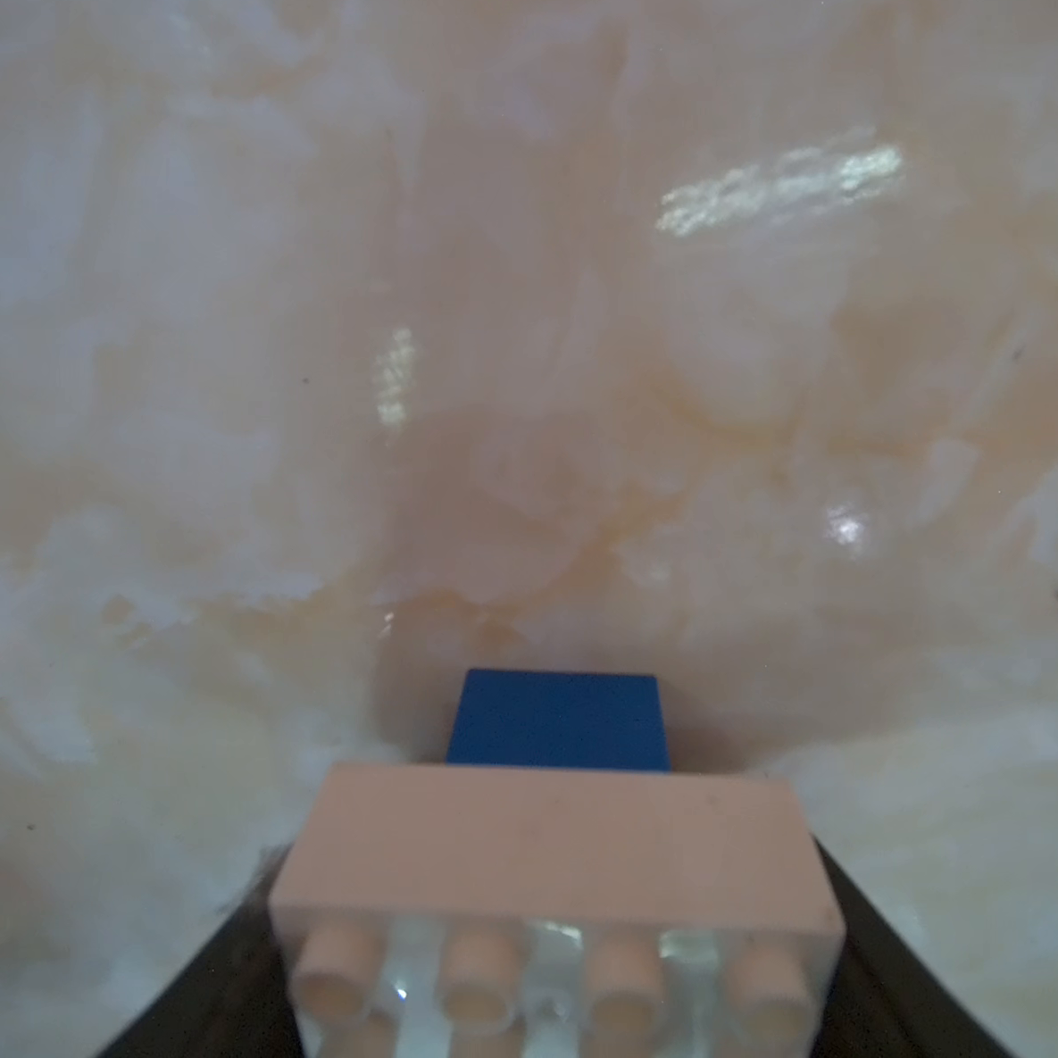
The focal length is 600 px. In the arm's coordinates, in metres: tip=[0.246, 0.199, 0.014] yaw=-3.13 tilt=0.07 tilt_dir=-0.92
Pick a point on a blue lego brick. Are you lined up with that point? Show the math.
Blue lego brick: pixel (526, 703)
Where the gripper would land: (544, 802)
Offset right in the image: about -0.002 m
Offset up in the image: about 0.025 m
Image right, in the arm's axes = (cos(yaw), sin(yaw)) = (cos(-3.13), sin(-3.13)) = (-1.000, -0.012)
Image up, in the arm's axes = (-sin(yaw), cos(yaw)) = (0.012, -1.000)
Move = offset right * image right + offset up * image up = -0.002 * (-1.000, -0.012) + 0.025 * (0.012, -1.000) = (0.002, -0.025) m
Target = tip + move = (0.246, 0.199) + (0.002, -0.025) = (0.248, 0.174) m
Distance to move = sqrt(0.002^2 + (-0.025)^2) = 0.025 m
Lined up (within 0.02 m)? 0.025 >= 0.02, so no
